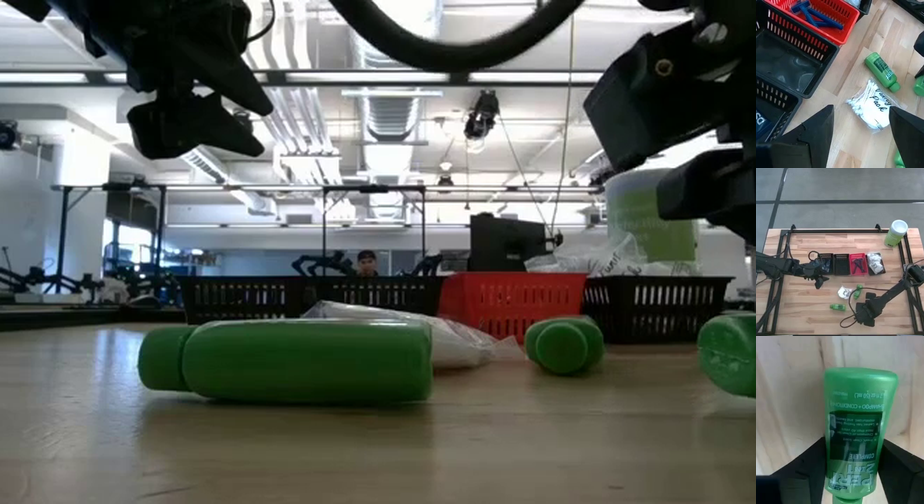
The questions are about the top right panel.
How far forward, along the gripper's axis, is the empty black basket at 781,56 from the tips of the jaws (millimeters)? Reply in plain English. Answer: For the fingertips to be even with the empty black basket at 781,56, the arm must advance 176 mm.
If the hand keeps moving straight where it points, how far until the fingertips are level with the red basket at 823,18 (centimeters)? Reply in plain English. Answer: For the fingertips to be even with the red basket at 823,18, the arm must advance 25.6 cm.
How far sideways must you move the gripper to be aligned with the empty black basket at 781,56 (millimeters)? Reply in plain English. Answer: With respect to the gripper tips, the lateral displacement of the empty black basket at 781,56 is 130 mm to the left.
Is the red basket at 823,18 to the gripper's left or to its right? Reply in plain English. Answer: The red basket at 823,18 lies to the gripper's left.
